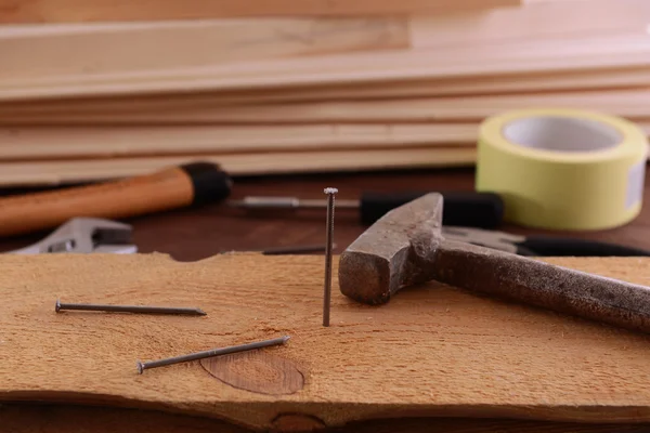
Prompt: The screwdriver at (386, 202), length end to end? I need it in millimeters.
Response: 166mm.

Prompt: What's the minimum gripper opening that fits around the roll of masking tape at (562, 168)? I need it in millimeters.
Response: 101mm.

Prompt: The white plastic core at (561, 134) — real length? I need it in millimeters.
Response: 77mm.

